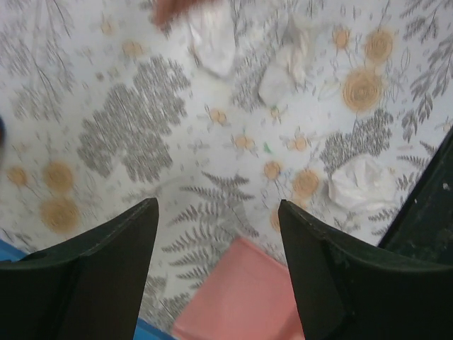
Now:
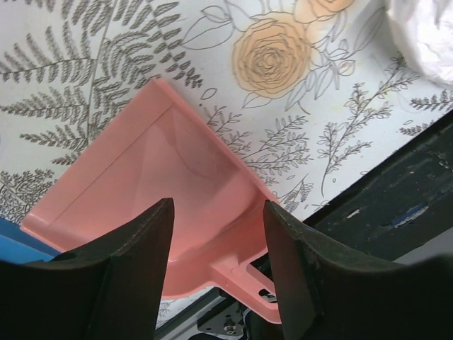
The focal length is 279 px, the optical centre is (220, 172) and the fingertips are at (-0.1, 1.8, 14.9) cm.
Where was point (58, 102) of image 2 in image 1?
[195, 256]
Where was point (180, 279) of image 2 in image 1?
out of view
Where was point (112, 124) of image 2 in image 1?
[219, 263]
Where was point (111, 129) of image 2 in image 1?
[219, 266]
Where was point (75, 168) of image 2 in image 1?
[201, 291]
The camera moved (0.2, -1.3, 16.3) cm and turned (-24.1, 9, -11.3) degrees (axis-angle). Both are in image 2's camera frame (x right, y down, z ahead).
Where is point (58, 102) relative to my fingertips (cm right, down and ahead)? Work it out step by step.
Match in image 1: (195, 256)
Lens distortion: small
Without the rotation = (195, 256) rotated by (24.1, -9, 11.3) degrees = (146, 126)
Parallax in x = 146 − 58 = 88 px
Pixels from centre = 146 − 220 = -74 px
Depth = (focal length × move right − pixels from centre × move ahead) / parallax = (279 × 0.2 − (-74) × 16.3) / 88 = (55.8 − (-1206.2)) / 88 = 1262 / 88 = 14.3 cm
Right of the camera ≈ -8.4 cm
Down from the camera ≈ -3.7 cm
From the fingertips = (right, down, depth) − fingertips = (-8.4, -3.7, 14.3) − (-0.1, 1.8, 14.9) = (-8.3, -5.5, -0.6) cm
Between the fingers? no
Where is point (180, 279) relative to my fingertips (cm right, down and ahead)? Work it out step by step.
Match in image 1: out of view, so can't triangulate
Depth by eye ≈ 22.8 cm
Right of the camera = (x − centre x) × depth / focal length = (180 − 220) × 22.8 / 279 = -3.3 cm
Down from the camera = (y − centre y) × depth / focal length = (279 − 172) × 22.8 / 279 = 8.7 cm
From the fingertips = (right, down, depth) − fingertips = (-3.3, 8.7, 22.8) − (-0.1, 1.8, 14.9) = (-3.2, 6.9, 7.9) cm
Between the fingers? no
